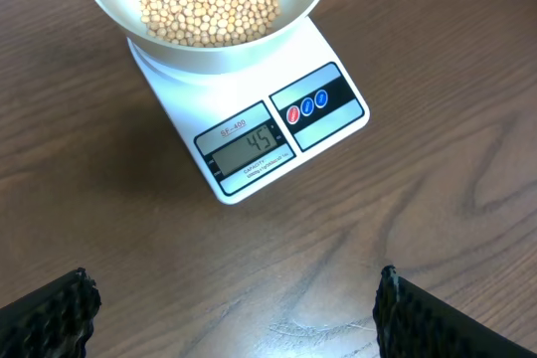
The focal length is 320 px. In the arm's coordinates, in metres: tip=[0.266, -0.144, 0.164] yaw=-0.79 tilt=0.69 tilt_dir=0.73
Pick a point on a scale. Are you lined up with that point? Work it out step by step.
Scale: pixel (331, 113)
Going straight down, the gripper lands at: (228, 270)
Error right in the picture ≈ 0.086 m
Error up in the picture ≈ 0.132 m
Picture right, in the arm's axes = (cos(yaw), sin(yaw)) = (cos(-0.79), sin(-0.79)) = (0.704, -0.710)
Picture up, in the arm's axes = (-sin(yaw), cos(yaw)) = (0.710, 0.704)
Move = error right × picture right + error up × picture up = 0.086 × (0.704, -0.710) + 0.132 × (0.710, 0.704) = (0.154, 0.032) m
Target = tip + move = (0.266, -0.144) + (0.154, 0.032) = (0.420, -0.112) m
Distance to move = √(0.154² + 0.032²) = 0.157 m
Lined up (within 0.02 m)? 0.157 ≥ 0.02, so no
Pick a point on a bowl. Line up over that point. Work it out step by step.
Bowl: pixel (216, 60)
Going straight down, the gripper lands at: (228, 270)
Error right in the picture ≈ -0.012 m
Error up in the picture ≈ 0.133 m
Picture right, in the arm's axes = (cos(yaw), sin(yaw)) = (cos(-0.79), sin(-0.79)) = (0.704, -0.710)
Picture up, in the arm's axes = (-sin(yaw), cos(yaw)) = (0.710, 0.704)
Move = error right × picture right + error up × picture up = -0.012 × (0.704, -0.710) + 0.133 × (0.710, 0.704) = (0.086, 0.102) m
Target = tip + move = (0.266, -0.144) + (0.086, 0.102) = (0.352, -0.042) m
Distance to move = √(0.086² + 0.102²) = 0.133 m
Lined up to begin with (within 0.02 m)? 0.133 ≥ 0.02, so no
